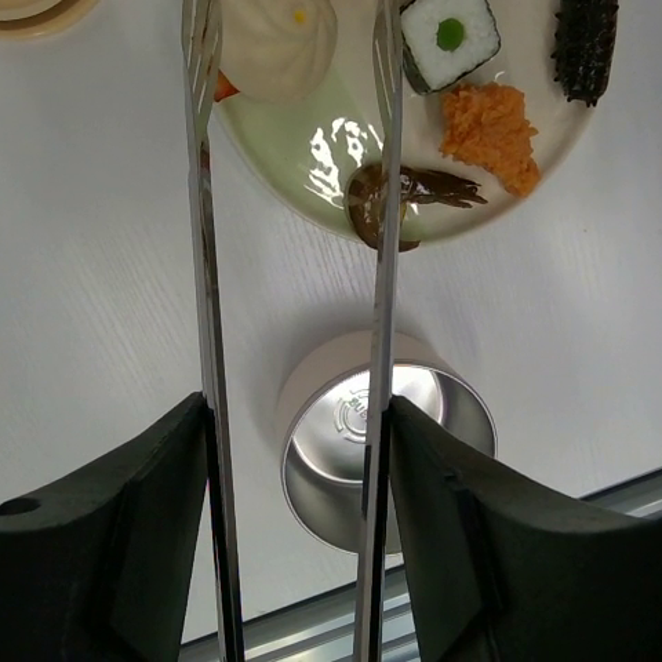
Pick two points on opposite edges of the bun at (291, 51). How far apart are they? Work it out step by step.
Actual span ≈ 4.9 cm
Opposite edges: (222, 51), (334, 51)
Apparent span = 334 − 222 = 112 px
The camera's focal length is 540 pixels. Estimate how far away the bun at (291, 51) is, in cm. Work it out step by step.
Depth = focal length × actual span ÷ apparent span = 540 × 4.9 ÷ 112 = 23.6 cm
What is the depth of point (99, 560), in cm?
6.6
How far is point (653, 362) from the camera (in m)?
0.355
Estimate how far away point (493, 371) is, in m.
0.342
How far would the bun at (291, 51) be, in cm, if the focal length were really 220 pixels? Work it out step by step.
Depth = focal length × actual span ÷ apparent span = 220 × 4.9 ÷ 112 = 9.6 cm
